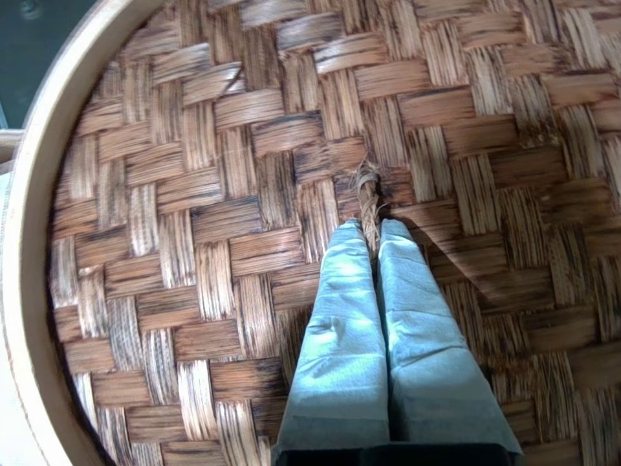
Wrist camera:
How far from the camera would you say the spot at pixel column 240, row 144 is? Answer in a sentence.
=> The spot at pixel column 240, row 144 is at a depth of 172 mm.
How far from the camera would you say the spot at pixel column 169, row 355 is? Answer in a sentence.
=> The spot at pixel column 169, row 355 is at a depth of 172 mm.
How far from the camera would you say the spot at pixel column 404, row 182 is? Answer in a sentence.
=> The spot at pixel column 404, row 182 is at a depth of 156 mm.
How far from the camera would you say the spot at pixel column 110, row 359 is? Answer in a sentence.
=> The spot at pixel column 110, row 359 is at a depth of 178 mm.
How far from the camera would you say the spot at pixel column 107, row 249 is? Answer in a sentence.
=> The spot at pixel column 107, row 249 is at a depth of 178 mm.
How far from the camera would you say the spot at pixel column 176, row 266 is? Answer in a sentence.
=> The spot at pixel column 176, row 266 is at a depth of 173 mm.
